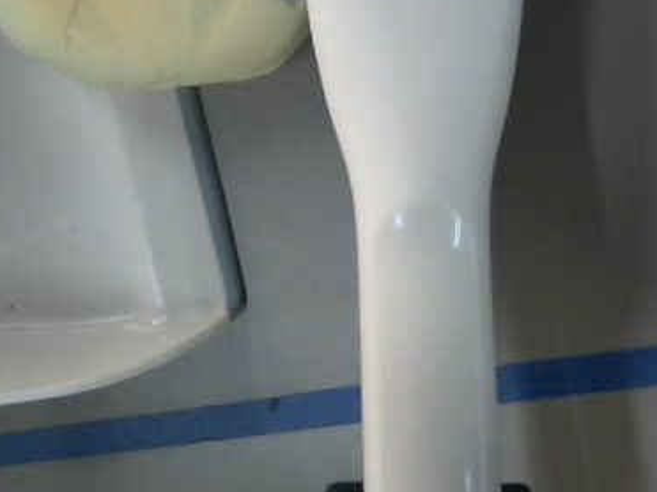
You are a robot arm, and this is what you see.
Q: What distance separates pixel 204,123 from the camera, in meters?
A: 0.208
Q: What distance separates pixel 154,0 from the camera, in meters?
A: 0.177
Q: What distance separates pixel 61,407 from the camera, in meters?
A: 0.234
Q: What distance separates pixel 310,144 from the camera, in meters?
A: 0.203
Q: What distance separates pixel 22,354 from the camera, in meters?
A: 0.228
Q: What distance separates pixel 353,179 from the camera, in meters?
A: 0.152
